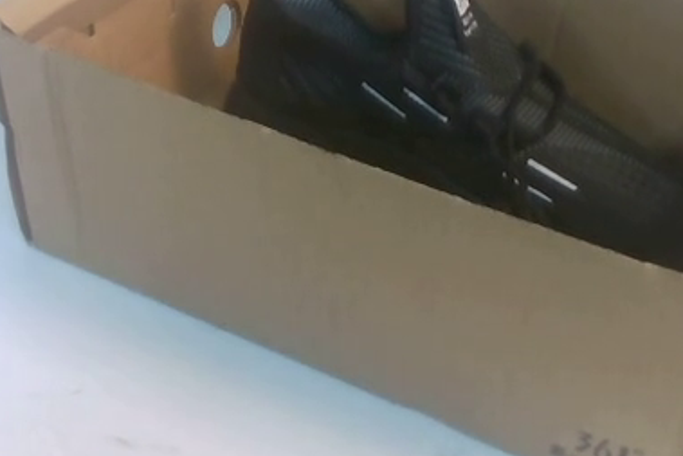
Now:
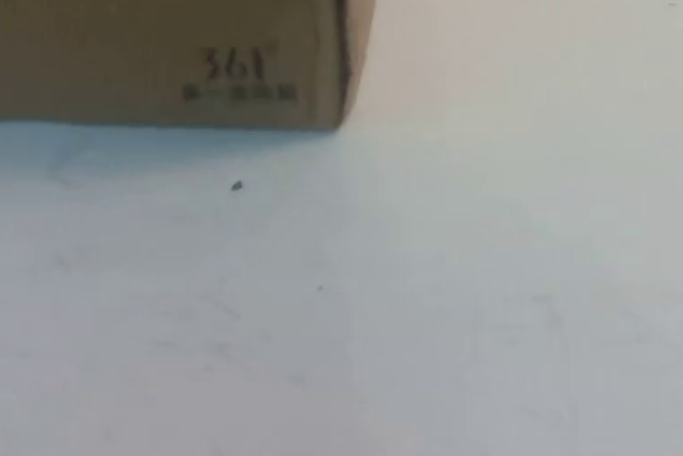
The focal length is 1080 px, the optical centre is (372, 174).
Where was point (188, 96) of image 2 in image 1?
[554, 452]
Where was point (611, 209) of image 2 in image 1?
out of view
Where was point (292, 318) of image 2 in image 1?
out of view
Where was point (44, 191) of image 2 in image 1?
out of view
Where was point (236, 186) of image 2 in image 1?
out of view
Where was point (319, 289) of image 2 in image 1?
out of view
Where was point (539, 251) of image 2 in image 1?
out of view
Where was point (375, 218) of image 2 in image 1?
out of view
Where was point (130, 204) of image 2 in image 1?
out of view
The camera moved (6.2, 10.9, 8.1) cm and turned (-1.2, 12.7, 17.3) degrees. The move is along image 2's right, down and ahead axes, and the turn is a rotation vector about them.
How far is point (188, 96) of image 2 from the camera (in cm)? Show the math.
Match in image 1: (554, 452)
Lens distortion: small
With the camera's turn undone = (554, 452) rotated by (1.2, -12.7, -17.3) degrees = (385, 393)
Disparity in y = 393 - 96 = 297 px
Pixels from centre = 393 - 174 = 219 px
Depth = (focal length × move down - pixels from centre × move ahead) / disparity = (1080 × 10.9 - 219 × 8.1) / 297 = (11772 - 1773.9) / 297 = 9998.1 / 297 = 33.7 cm
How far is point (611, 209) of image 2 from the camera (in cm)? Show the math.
Match in image 1: out of view, so can't triangulate
Depth by eye ≈ 31.4 cm
